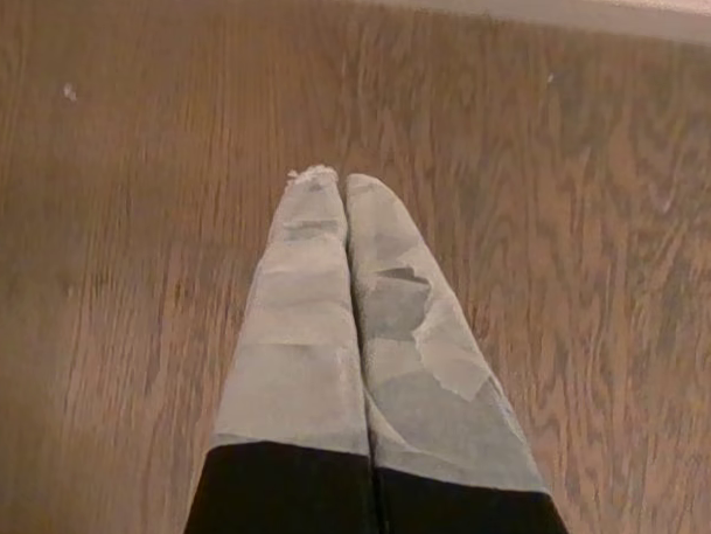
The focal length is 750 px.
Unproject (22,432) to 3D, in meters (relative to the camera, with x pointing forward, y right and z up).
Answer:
(0.578, -0.266, -0.133)

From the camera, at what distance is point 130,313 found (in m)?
0.596

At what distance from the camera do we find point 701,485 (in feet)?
2.188

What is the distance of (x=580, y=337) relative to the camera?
2.152 feet

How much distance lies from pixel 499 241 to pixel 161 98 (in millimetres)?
307

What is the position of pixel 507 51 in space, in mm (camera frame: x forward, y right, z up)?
(656, 128, 185)

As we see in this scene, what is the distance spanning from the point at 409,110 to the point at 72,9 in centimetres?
29.6

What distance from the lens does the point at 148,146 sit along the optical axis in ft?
1.985

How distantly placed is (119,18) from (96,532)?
1.380 ft

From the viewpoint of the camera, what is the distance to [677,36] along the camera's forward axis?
0.674m

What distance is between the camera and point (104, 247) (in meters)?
0.595

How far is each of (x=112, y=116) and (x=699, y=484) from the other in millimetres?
577

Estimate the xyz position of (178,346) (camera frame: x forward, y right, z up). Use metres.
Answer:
(0.601, -0.145, -0.064)

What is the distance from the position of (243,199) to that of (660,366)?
1.237 ft

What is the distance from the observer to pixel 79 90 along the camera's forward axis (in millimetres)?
598

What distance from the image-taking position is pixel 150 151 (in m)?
0.605

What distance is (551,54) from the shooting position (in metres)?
0.663

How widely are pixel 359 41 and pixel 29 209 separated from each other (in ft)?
1.015
